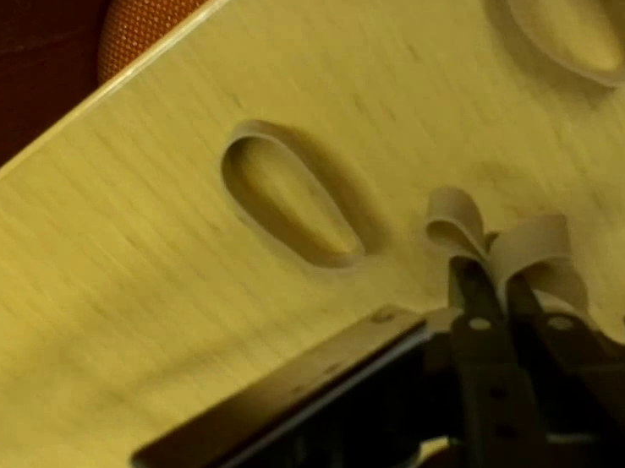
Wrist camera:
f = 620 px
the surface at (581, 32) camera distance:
0.16 meters
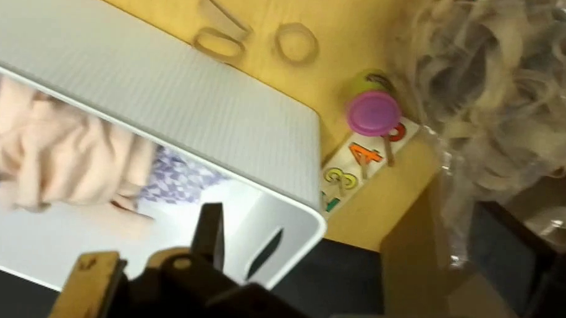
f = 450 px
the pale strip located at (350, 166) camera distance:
0.54 meters
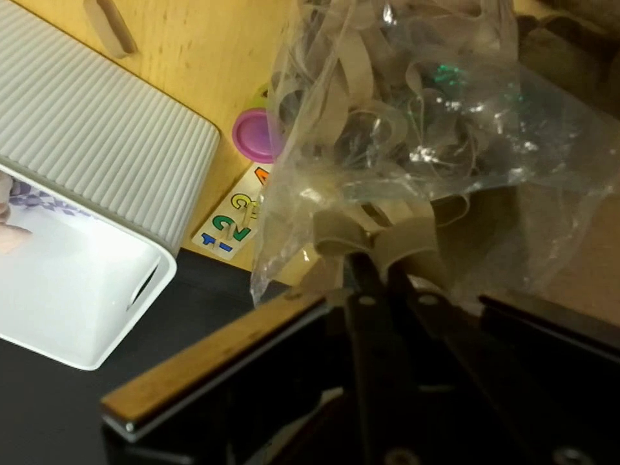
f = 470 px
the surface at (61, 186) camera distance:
0.31 meters
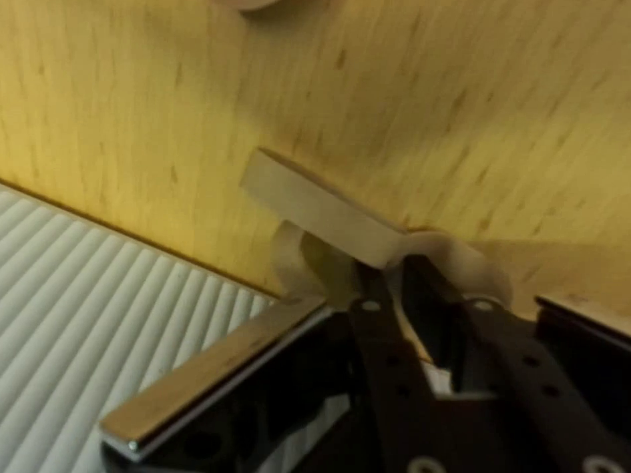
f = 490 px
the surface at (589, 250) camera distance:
0.16 meters
